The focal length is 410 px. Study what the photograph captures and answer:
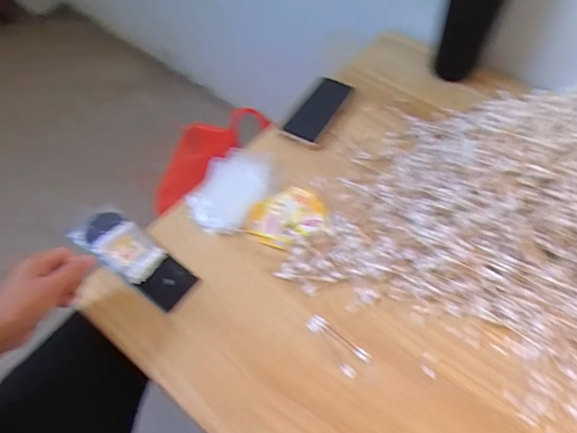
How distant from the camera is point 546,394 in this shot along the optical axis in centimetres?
44.2

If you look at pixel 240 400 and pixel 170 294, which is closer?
pixel 240 400

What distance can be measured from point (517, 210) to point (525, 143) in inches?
3.41

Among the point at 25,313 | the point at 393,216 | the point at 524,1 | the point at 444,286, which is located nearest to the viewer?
the point at 25,313

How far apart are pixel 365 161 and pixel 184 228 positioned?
0.295m

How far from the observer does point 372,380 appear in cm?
45.0

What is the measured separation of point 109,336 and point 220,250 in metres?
0.163

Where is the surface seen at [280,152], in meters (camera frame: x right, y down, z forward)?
(-0.013, -0.105, 0.663)

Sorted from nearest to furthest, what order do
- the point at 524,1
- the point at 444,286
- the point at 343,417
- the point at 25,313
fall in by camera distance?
1. the point at 25,313
2. the point at 343,417
3. the point at 444,286
4. the point at 524,1

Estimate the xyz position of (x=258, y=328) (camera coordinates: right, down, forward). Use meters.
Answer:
(-0.036, 0.131, 0.476)

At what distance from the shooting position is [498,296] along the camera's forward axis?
0.494 meters

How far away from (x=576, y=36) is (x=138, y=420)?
4.386 feet

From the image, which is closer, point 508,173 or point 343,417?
point 343,417

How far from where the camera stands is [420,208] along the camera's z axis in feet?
1.811

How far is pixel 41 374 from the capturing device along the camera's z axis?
46.7 centimetres

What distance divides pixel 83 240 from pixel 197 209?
0.155 metres

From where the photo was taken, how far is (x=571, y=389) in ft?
1.458

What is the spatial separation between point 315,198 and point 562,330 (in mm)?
340

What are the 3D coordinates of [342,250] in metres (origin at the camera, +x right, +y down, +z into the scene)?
(0.071, 0.045, 0.535)

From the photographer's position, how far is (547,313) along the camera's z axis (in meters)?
0.487

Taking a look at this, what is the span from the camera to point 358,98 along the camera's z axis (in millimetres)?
713

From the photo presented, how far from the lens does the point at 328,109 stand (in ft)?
2.385

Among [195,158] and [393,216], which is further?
[195,158]
